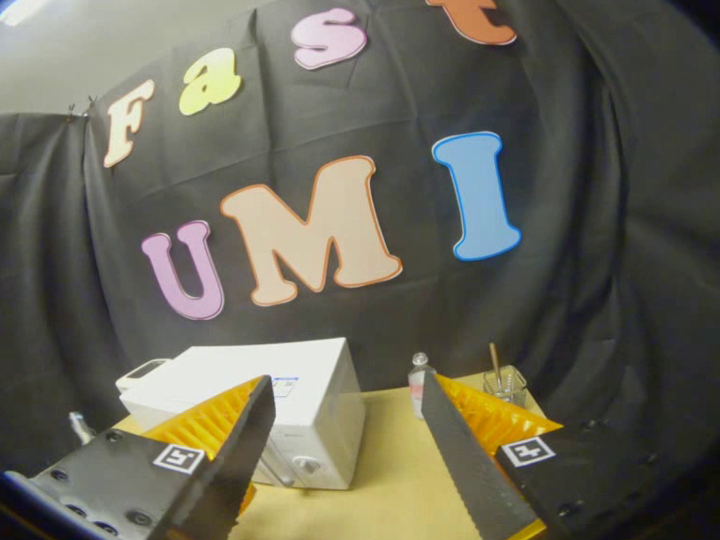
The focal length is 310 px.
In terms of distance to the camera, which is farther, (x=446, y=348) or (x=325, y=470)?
(x=446, y=348)

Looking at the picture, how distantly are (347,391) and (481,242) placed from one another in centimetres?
44.7

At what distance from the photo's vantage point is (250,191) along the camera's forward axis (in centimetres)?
64.1

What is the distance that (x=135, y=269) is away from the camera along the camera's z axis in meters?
0.76

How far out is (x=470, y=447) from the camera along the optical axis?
0.08m

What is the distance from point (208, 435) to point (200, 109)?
2.745 ft

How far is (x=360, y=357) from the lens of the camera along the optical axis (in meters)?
0.74

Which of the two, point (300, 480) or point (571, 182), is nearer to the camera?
point (300, 480)

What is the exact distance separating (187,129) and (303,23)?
452 mm

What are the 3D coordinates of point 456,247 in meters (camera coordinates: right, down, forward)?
(0.208, -0.052, 0.636)

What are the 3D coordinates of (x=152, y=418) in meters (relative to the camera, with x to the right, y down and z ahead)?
(-0.389, 0.331, 0.415)

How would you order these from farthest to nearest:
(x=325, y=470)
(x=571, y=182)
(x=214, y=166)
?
(x=214, y=166)
(x=571, y=182)
(x=325, y=470)

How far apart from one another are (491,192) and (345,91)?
16.07 inches

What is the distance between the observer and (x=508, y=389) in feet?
1.78

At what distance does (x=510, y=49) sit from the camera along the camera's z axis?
1.586 feet

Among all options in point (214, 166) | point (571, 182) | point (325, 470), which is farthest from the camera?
point (214, 166)

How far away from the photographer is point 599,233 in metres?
0.58

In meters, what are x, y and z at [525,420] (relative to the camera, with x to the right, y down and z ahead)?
(0.063, 0.065, 0.089)

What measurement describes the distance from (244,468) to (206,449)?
0.73 inches

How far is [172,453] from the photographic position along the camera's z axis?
0.208 feet

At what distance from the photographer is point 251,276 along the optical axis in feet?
2.30

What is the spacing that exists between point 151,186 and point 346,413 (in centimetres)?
82.4
